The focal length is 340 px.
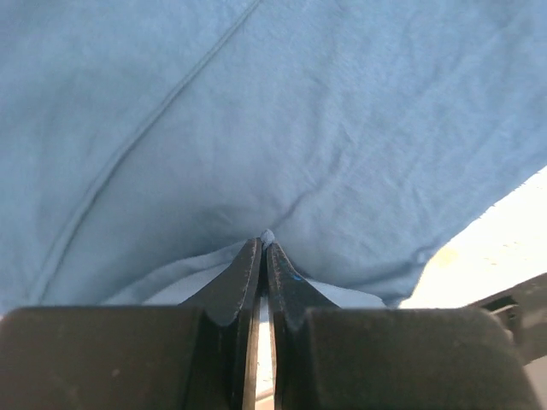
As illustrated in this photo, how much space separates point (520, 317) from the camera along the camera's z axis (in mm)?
300

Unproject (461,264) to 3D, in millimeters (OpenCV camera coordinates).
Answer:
(152, 44, 258)

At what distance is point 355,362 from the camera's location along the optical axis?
3.2 centimetres

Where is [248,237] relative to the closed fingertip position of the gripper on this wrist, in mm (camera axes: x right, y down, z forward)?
(-10, 0, 64)

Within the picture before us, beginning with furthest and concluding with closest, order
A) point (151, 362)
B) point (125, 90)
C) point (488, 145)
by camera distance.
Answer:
point (488, 145) > point (125, 90) > point (151, 362)

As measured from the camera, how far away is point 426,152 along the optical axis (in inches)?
8.02

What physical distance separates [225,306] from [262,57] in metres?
0.13

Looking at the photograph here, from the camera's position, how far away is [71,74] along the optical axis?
15.8 centimetres

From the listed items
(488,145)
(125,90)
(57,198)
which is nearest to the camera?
(125,90)

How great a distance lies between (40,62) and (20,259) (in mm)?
117

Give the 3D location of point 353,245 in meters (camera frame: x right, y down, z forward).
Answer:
(0.060, 0.026, 0.231)

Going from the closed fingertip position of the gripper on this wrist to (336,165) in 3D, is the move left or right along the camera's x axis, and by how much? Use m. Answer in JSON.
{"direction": "right", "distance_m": 0.043}

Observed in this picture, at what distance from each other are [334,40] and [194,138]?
0.287ft

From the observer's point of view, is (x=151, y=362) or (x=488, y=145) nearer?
(x=151, y=362)

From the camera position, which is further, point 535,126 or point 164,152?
point 535,126

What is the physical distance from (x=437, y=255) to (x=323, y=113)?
14.7 centimetres

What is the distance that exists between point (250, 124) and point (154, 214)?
7.9cm

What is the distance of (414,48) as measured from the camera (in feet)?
0.57

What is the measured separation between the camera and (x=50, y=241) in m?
0.20

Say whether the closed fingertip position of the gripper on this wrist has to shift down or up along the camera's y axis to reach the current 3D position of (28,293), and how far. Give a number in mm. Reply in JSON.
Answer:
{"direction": "down", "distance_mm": 37}

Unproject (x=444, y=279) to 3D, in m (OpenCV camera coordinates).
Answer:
(0.141, 0.057, 0.264)

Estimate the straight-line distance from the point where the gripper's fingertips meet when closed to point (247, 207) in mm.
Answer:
59

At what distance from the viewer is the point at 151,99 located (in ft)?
0.55

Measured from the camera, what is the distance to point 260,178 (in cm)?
19.7

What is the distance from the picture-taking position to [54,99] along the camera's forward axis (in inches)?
6.40

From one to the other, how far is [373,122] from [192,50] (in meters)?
0.10

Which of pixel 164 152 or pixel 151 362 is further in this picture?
pixel 164 152
